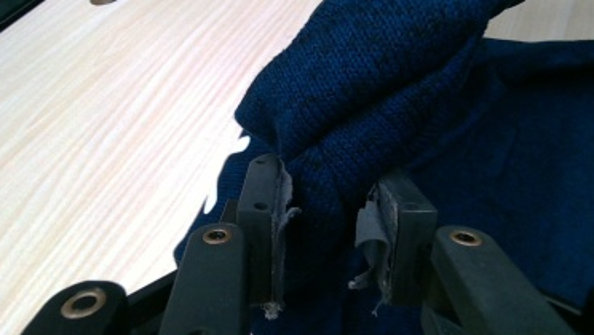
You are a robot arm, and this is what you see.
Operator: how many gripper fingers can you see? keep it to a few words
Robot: two fingers
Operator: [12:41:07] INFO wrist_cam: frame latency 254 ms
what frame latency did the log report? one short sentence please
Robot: the log reported a frame latency of 254 ms.
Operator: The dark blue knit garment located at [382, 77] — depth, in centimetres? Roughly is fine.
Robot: roughly 9 cm
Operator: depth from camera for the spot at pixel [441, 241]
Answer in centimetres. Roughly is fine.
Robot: roughly 7 cm
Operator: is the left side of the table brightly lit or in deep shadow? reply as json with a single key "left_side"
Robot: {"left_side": "brightly lit"}
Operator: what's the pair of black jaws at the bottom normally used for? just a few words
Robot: gripping and picking things up
